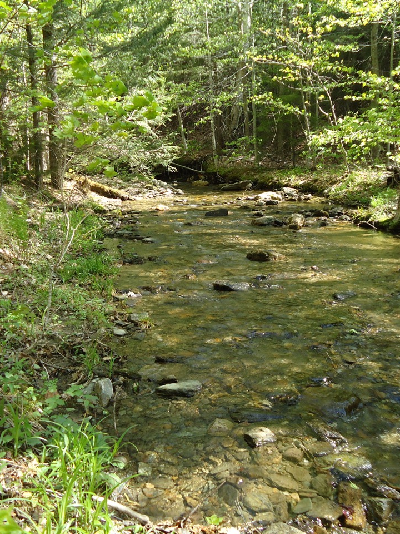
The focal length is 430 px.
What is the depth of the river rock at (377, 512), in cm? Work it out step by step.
Opposite edges: (365, 503), (394, 503)
Actual size ~ 17.9 cm
Size in pixels = 394 - 365 = 29 px
Depth = focal length * actual size / size in pixels = 430 * 17.9 / 29 = 265.4 cm
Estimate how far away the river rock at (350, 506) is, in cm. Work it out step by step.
Opposite edges: (347, 482), (355, 529)
Actual size ~ 30.0 cm
Size in pixels = sqrt((355 - 347)**2 + (529 - 482)**2) = 48 px
Depth = focal length * actual size / size in pixels = 430 * 30.0 / 48 = 268.8 cm
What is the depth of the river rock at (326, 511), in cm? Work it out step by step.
Opposite edges: (312, 503), (342, 514)
Actual size ~ 20.1 cm
Size in pixels = sqrt((342 - 312)**2 + (514 - 503)**2) = 32 px
Depth = focal length * actual size / size in pixels = 430 * 20.1 / 32 = 270.1 cm
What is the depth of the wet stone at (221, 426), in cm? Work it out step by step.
Opposite edges: (209, 426), (233, 426)
Actual size ~ 19.6 cm
Size in pixels = 233 - 209 = 24 px
Depth = focal length * actual size / size in pixels = 430 * 19.6 / 24 = 351.2 cm
